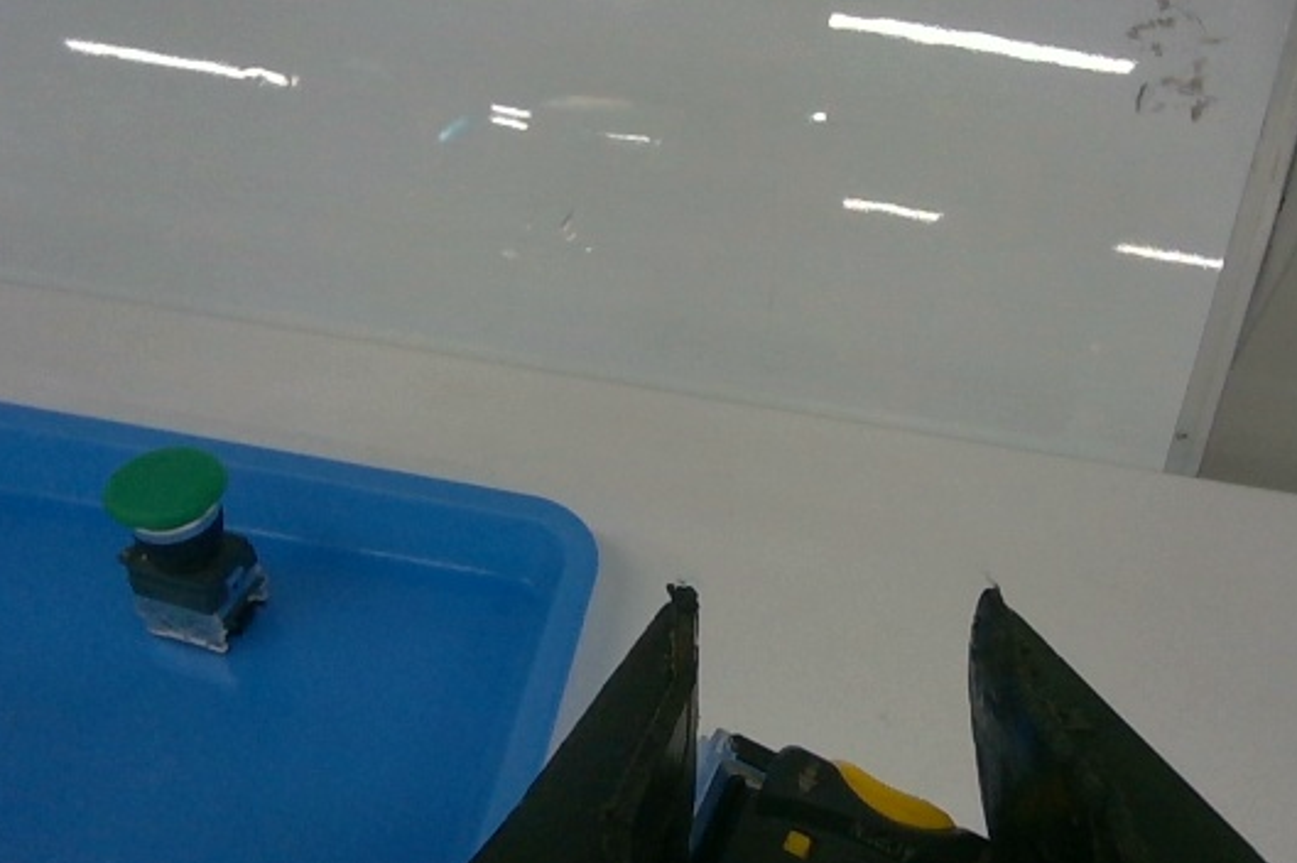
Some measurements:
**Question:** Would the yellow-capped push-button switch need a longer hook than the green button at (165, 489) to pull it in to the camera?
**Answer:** no

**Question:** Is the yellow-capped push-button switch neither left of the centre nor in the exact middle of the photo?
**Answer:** yes

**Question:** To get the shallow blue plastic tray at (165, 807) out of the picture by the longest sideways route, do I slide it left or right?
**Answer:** right

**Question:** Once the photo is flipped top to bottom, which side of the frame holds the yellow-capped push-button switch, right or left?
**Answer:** right

